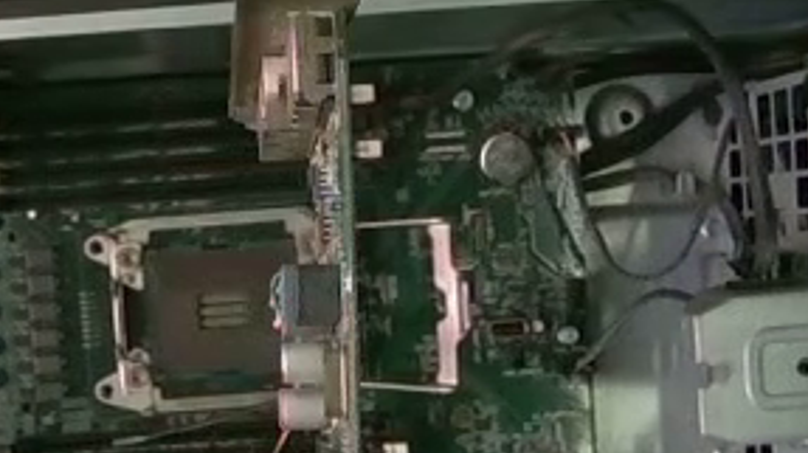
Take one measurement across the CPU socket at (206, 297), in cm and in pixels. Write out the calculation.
Actual size ≈ 7.7 cm
Edge pixels: (200, 214), (215, 410)
Apparent size = √((215 − 200)² + (410 − 214)²) = 197 px
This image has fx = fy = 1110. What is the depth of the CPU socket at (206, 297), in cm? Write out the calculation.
Distance = focal length × actual size / apparent size = 1110 × 7.7 / 197 = 43.4 cm
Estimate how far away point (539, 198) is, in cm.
43.5
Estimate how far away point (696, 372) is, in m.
0.361
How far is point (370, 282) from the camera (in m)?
0.434
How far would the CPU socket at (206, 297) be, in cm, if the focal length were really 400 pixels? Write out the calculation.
Distance = focal length × actual size / apparent size = 400 × 7.7 / 197 = 15.6 cm
